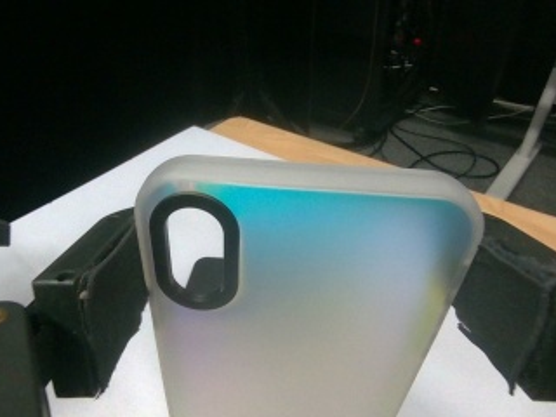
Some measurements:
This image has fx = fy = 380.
Say which is nearer to the lens: the surface at (490, 99) or the surface at (405, 191).
Options: the surface at (490, 99) | the surface at (405, 191)

the surface at (405, 191)

How far away does the surface at (539, 165) sit from the point where this was shot?
Options: 157 cm | 307 cm

157 cm

How far would I have to move to get from the surface at (405, 191) to the surface at (339, 325) in a straight line?
Options: 5 cm | 3 cm

3 cm

the surface at (141, 136) further than 300 cm from cam
Options: No | Yes

No

From the camera, how far is the surface at (171, 19)?
Options: 127 cm | 60 cm

127 cm

From this vantage point, how far off is the surface at (339, 325)?
Options: 8 cm | 5 cm

8 cm

How far is the surface at (2, 52) from where the picture was taken?
Options: 87 cm | 180 cm | 42 cm | 20 cm

87 cm

Estimate how far the surface at (2, 52) lies from the surface at (490, 99) in the physical scene.
Options: 164 cm | 1003 cm | 548 cm | 300 cm

164 cm

